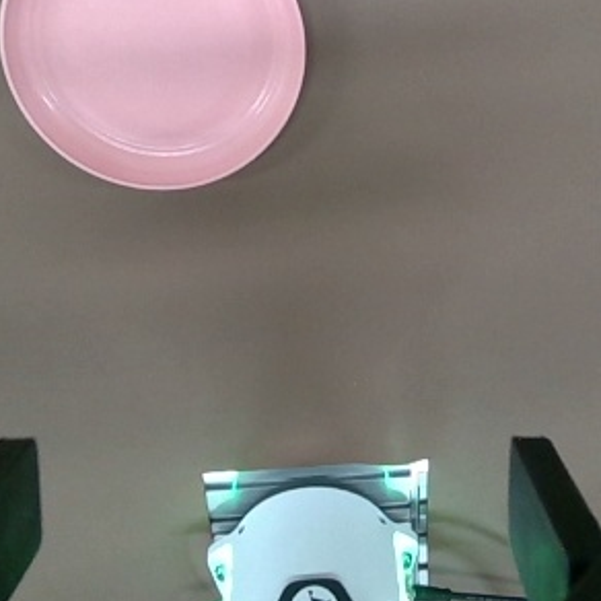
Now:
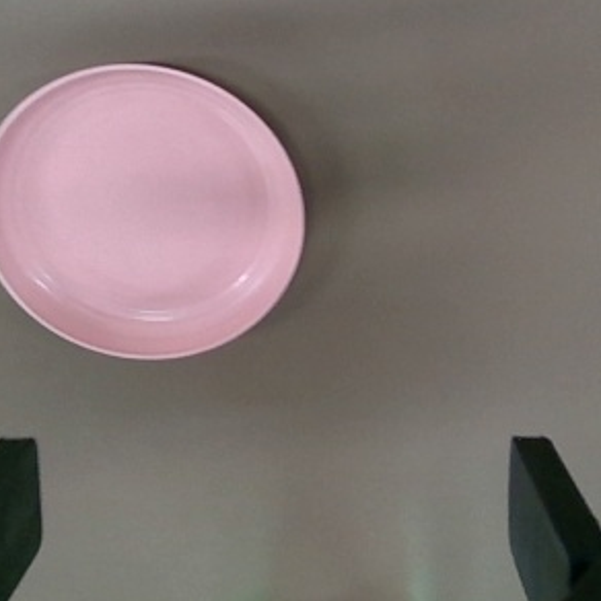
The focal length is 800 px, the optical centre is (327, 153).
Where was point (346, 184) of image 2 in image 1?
[346, 28]
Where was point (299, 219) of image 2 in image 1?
[301, 58]
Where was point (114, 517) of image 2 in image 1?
[112, 356]
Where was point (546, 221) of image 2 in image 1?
[530, 74]
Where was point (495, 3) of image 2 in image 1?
out of view
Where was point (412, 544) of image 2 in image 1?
[393, 394]
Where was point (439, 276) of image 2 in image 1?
[428, 125]
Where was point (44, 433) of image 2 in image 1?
[49, 267]
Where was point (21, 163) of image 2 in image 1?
out of view
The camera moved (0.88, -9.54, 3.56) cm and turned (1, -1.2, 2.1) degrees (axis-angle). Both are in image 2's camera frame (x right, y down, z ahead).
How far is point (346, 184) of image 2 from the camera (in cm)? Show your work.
In image 1: (346, 28)
Lens distortion: small
Without the rotation = (346, 28) rotated by (-1, 1.2, -2.1) degrees = (358, 41)
Parallax in y = 41 - 184 = -143 px
Pixels from centre = 41 - 153 = -112 px
Depth = (focal length * move down - pixels from centre * move ahead) / parallax = (800 * (-9.54) - (-112) * 3.56) / (-143) = (-7632 - (-398.72)) / (-143) = -7233.28 / (-143) = 50.6 cm
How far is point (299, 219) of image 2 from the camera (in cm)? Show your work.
In image 1: (301, 58)
Lens distortion: small
Without the rotation = (301, 58) rotated by (-1, 1.2, -2.1) degrees = (315, 73)
Parallax in y = 73 - 219 = -146 px
Pixels from centre = 73 - 153 = -80 px
Depth = (focal length * move down - pixels from centre * move ahead) / parallax = (800 * (-9.54) - (-80) * 3.56) / (-146) = (-7632 - (-284.8)) / (-146) = -7347.2 / (-146) = 50.3 cm
